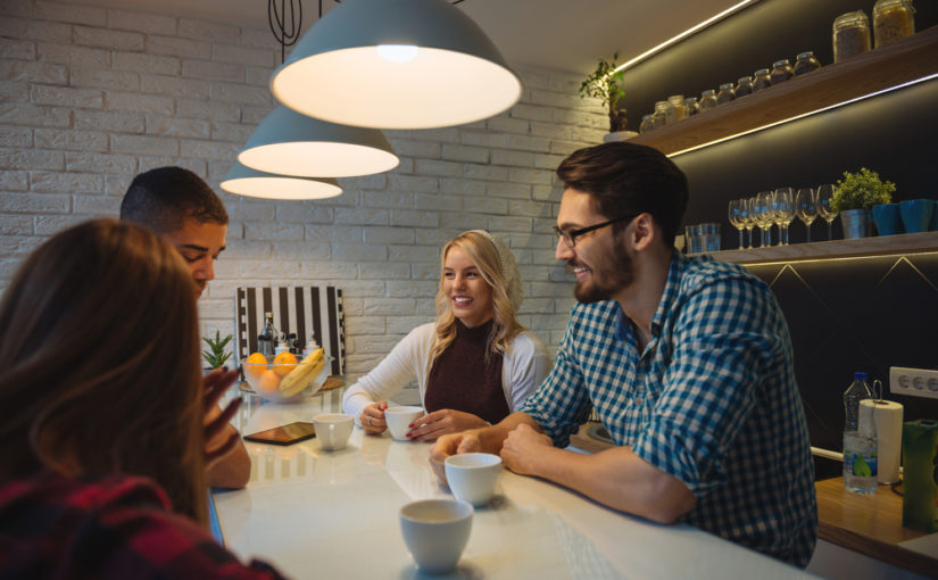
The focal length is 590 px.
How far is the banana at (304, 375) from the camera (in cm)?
191.5
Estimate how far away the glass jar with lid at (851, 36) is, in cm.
209.6
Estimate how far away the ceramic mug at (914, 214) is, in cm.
184.8
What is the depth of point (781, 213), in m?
2.270
